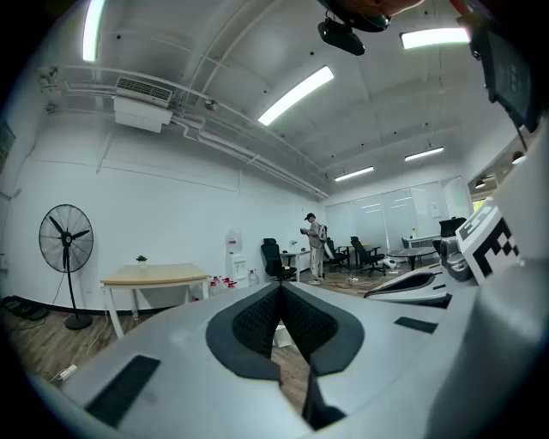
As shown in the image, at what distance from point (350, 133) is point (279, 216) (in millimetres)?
2982

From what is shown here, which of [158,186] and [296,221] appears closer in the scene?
[158,186]

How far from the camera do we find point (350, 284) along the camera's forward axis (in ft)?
7.546

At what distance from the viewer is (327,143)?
10.806ft

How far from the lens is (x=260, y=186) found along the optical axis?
3086 millimetres

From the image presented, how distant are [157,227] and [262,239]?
6.508 feet

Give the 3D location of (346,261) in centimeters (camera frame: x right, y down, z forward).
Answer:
(232.4, 142.2, 397.8)

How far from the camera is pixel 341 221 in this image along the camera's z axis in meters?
4.645

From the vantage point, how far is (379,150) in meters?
3.085

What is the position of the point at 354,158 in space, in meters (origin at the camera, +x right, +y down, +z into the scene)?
(2.469, -1.952, 3.564)

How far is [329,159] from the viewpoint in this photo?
4019 mm

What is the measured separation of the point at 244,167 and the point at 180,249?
211.6 centimetres

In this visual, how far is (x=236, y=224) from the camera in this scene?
2.448 meters

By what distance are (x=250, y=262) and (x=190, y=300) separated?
4.213ft

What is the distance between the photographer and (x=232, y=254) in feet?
6.961

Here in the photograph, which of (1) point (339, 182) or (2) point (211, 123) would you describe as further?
(1) point (339, 182)

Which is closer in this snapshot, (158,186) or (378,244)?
(158,186)
